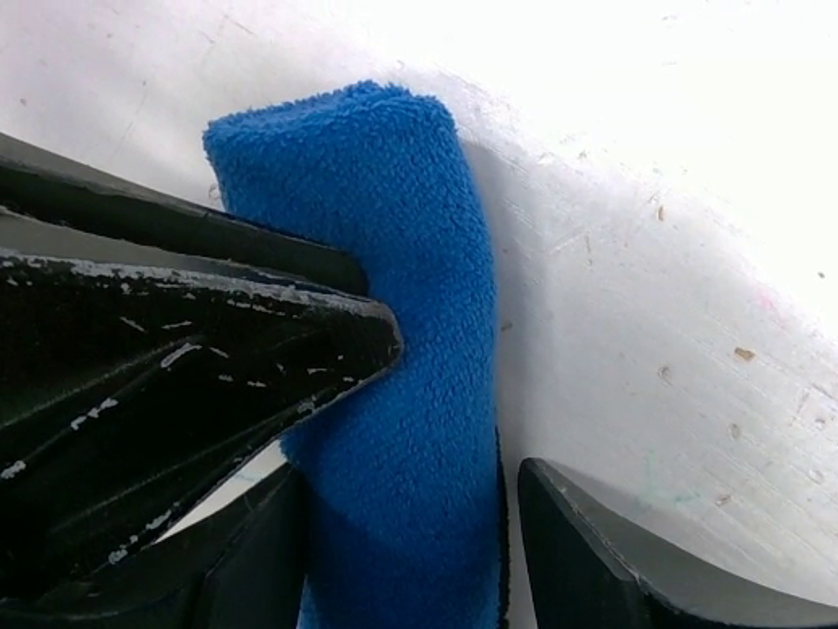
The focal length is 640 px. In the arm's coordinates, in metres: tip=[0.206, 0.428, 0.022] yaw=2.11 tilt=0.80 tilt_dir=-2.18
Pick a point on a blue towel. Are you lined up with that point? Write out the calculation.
Blue towel: pixel (356, 168)
Where the gripper would land if lowered vertically: (416, 474)
Error right in the picture ≈ 0.000 m
Error up in the picture ≈ 0.064 m
Picture right, in the arm's axes = (cos(yaw), sin(yaw)) = (cos(2.11), sin(2.11)) = (-0.513, 0.858)
Picture up, in the arm's axes = (-sin(yaw), cos(yaw)) = (-0.858, -0.513)
Move = error right × picture right + error up × picture up = 0.000 × (-0.513, 0.858) + 0.064 × (-0.858, -0.513) = (-0.055, -0.033) m
Target = tip + move = (0.206, 0.428) + (-0.055, -0.033) = (0.151, 0.395) m
Length of the move = √((-0.055)² + (-0.033)²) = 0.064 m
Lined up (within 0.02 m)? 0.064 ≥ 0.02, so no
